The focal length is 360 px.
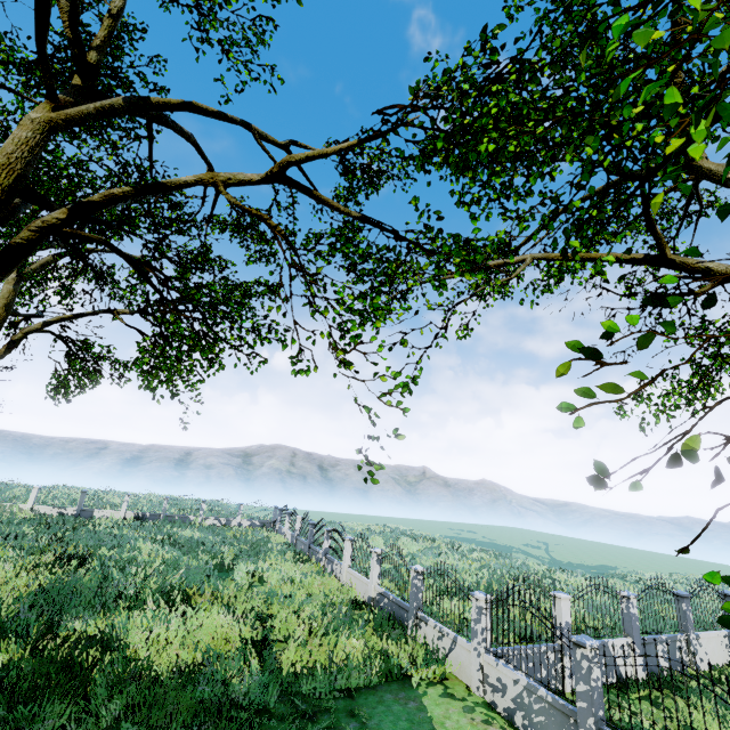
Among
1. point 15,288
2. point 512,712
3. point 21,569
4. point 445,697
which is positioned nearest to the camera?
point 512,712

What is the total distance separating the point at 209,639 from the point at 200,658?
43.6 inches

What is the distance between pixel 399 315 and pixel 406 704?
36.9ft

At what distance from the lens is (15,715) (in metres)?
6.62

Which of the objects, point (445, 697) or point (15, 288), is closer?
point (445, 697)

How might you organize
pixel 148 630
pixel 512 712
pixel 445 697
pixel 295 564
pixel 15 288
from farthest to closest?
pixel 15 288
pixel 295 564
pixel 148 630
pixel 445 697
pixel 512 712

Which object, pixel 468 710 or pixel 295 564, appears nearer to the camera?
pixel 468 710

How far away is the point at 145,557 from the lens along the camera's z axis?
1858 cm

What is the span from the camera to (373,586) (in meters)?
15.3

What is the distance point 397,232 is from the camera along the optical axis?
32.0 ft

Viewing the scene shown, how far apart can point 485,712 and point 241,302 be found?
2629cm

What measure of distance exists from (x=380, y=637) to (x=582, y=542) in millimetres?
68944

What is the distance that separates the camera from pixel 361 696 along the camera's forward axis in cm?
878

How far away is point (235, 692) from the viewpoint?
8289 mm

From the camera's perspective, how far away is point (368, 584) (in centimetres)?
1557

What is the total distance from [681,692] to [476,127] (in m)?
16.7

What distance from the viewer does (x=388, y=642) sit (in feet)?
37.2

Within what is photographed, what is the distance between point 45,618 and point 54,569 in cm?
573

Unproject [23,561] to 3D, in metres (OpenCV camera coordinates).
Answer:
(-14.59, 8.40, 15.59)

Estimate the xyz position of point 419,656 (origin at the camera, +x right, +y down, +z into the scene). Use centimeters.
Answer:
(156, 841, 1053)

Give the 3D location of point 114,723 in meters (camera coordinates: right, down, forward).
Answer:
(-4.58, 6.57, 6.68)

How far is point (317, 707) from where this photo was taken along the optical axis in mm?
8148

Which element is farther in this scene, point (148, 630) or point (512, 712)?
point (148, 630)
